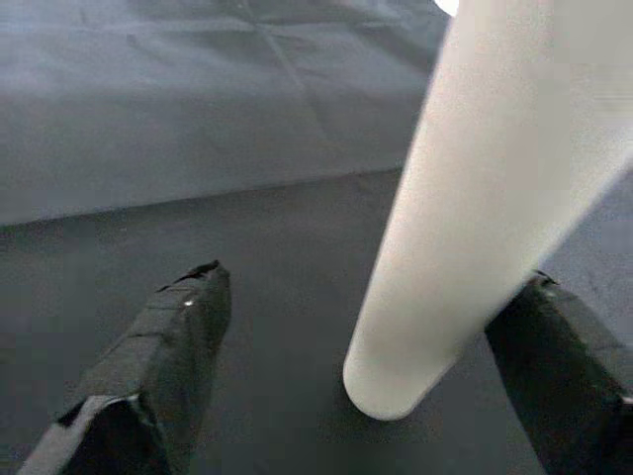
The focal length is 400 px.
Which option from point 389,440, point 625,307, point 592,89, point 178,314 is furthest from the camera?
point 625,307

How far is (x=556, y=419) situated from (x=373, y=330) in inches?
1.69

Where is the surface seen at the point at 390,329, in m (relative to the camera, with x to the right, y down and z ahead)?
(0.018, 0.023, 0.095)

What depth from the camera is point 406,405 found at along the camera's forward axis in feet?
0.399

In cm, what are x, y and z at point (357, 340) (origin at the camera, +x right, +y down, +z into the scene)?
(1.2, 3.1, 11.3)

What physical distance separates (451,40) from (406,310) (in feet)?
0.171

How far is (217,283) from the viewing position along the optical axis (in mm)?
91

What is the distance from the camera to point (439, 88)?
66 mm

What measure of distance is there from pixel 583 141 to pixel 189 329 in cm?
7.1

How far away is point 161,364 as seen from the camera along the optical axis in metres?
0.064

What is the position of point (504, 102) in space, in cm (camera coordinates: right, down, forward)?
(2.7, -1.9, 5.7)

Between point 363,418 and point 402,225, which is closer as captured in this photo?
point 402,225

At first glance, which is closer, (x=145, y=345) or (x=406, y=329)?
(x=145, y=345)

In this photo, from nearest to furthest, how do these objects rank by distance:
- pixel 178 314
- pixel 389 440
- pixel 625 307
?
1. pixel 178 314
2. pixel 389 440
3. pixel 625 307

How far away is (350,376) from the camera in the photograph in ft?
0.412

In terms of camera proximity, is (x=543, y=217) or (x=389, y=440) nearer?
(x=543, y=217)

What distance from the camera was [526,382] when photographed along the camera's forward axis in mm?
77

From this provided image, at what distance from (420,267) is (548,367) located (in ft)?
0.095

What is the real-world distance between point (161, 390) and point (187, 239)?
0.420ft

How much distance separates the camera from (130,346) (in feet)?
0.215

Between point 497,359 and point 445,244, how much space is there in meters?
0.033

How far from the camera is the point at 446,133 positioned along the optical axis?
2.57 inches

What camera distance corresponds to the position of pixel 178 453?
67 mm
